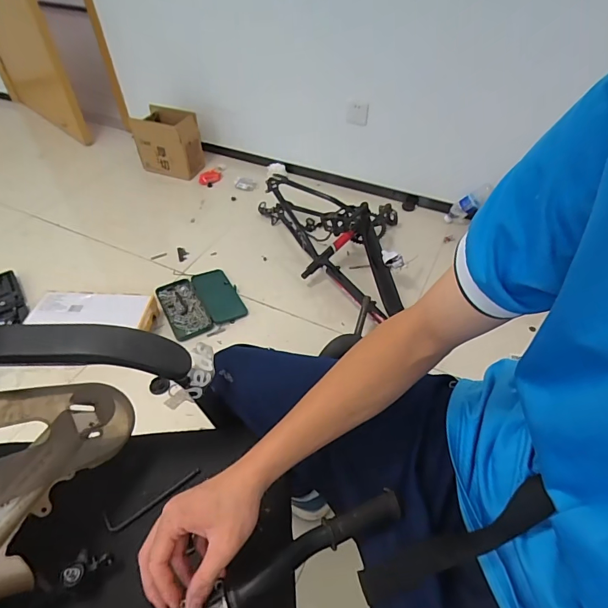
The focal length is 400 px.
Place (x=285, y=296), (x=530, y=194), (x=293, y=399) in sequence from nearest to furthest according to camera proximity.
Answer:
(x=530, y=194)
(x=293, y=399)
(x=285, y=296)

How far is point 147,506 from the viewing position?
1.634ft

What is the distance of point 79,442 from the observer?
460 mm

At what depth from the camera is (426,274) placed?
4.919 ft

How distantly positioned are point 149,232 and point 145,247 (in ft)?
0.310

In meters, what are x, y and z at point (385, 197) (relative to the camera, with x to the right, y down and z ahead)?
(0.350, -0.459, 1.738)

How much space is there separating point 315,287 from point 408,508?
1.058 metres

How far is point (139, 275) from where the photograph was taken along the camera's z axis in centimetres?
150.3

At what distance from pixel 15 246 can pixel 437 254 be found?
1567mm

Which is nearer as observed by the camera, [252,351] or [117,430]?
[117,430]

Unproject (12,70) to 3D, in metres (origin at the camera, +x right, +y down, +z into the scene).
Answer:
(-1.530, -1.224, 2.113)

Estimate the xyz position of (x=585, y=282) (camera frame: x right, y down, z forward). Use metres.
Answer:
(0.179, -0.013, 0.257)

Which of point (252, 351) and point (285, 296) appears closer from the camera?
point (252, 351)

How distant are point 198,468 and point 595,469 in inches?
16.95

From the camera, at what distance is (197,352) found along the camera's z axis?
50.6cm

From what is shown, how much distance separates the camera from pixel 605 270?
246 millimetres

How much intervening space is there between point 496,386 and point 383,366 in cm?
17.3

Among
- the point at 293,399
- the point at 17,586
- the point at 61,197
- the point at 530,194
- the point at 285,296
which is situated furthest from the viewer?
the point at 61,197

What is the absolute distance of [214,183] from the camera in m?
1.812

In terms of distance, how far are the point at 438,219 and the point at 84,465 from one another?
61.65 inches

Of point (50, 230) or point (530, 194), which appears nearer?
point (530, 194)

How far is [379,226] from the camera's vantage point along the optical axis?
60.97 inches

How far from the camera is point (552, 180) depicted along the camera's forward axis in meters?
0.262
